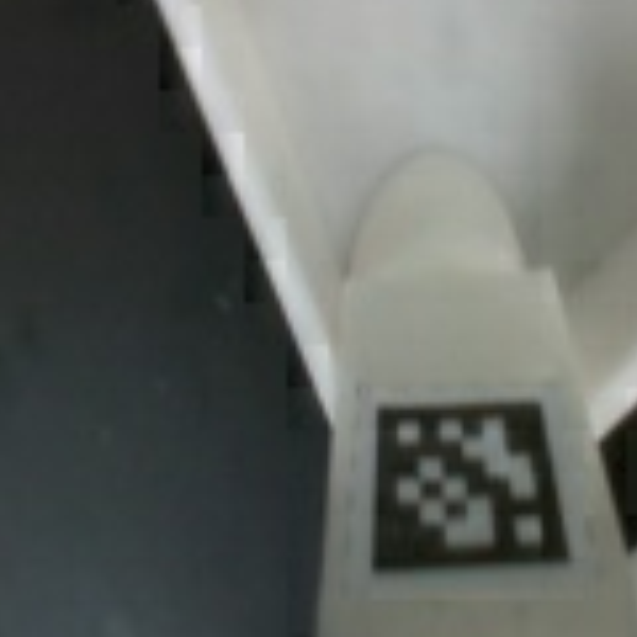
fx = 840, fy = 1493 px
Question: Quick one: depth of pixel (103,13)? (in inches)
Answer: Its depth is about 6.0 in.

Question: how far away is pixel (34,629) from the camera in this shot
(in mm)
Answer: About 180 mm.

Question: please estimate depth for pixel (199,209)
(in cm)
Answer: Its depth is about 16.0 cm.

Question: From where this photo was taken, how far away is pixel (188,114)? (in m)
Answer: The camera is 0.156 m from pixel (188,114).

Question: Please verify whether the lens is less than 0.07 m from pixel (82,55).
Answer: No

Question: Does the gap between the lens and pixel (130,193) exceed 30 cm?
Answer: No

